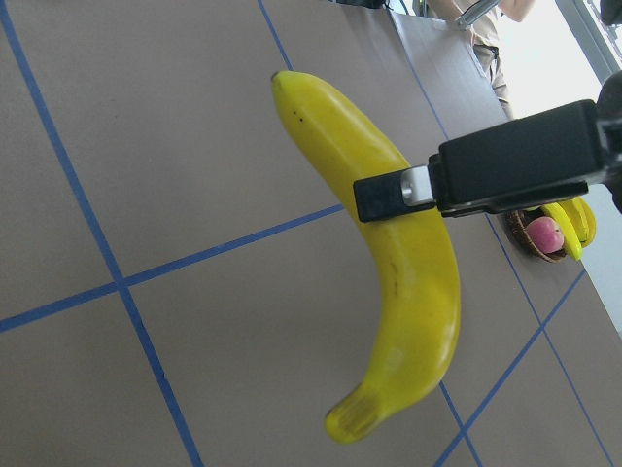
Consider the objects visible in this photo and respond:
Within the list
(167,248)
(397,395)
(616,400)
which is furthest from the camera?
(616,400)

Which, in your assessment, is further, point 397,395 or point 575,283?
point 575,283

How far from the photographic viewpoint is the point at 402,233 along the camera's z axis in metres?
0.238

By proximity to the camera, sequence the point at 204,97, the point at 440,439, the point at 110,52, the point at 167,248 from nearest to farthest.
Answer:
the point at 167,248
the point at 110,52
the point at 204,97
the point at 440,439

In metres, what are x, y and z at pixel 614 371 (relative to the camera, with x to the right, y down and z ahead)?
(0.778, 0.348, 1.150)

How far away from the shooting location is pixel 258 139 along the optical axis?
0.645m

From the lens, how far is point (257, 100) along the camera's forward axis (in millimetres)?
671

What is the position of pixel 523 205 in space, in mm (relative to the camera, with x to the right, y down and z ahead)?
(97, -14, 206)

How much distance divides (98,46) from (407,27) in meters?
0.787

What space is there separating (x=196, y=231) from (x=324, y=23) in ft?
1.769

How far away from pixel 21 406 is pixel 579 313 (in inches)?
47.08

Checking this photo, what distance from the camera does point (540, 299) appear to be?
1028 mm

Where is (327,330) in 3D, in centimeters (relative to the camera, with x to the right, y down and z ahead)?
(2.2, 12.7, 60.3)

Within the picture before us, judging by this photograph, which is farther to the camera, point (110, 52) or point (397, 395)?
point (110, 52)

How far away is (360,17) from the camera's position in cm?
95.9

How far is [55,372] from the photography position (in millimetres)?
393

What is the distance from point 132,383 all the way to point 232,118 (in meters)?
0.369

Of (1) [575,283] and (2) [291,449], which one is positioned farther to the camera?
(1) [575,283]

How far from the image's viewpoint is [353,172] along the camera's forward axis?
257 millimetres

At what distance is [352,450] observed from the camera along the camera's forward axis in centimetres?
56.1

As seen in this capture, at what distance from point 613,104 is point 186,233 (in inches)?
16.99

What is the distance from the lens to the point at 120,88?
0.533m
